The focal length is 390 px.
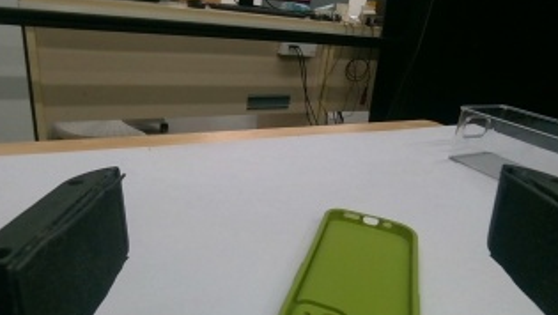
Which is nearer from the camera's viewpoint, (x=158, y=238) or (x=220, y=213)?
(x=158, y=238)

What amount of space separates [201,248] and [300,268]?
75mm

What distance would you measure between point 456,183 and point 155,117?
4.120 ft

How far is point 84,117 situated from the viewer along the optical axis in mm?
1365

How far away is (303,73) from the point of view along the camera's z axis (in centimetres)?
172.2

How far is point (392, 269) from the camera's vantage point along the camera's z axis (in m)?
0.282

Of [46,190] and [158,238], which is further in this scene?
[46,190]

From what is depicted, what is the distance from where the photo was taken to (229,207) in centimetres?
33.9

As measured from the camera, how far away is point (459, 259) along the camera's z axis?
30.9 cm

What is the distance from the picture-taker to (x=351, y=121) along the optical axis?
1928mm

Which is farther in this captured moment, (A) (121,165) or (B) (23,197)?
(A) (121,165)

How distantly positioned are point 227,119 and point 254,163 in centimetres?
122.5

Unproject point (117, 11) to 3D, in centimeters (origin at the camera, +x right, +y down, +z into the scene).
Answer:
(-53.0, -48.1, 124.2)

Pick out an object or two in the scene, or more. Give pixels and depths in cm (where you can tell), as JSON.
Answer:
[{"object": "clear tray", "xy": [551, 135]}, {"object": "green phone case", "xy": [355, 291], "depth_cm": 25.5}]

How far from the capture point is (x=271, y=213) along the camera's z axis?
34.0cm

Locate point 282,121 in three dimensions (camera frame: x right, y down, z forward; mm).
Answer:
(15, -167, 1778)

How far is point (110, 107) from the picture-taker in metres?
1.393

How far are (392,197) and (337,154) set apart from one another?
0.118m
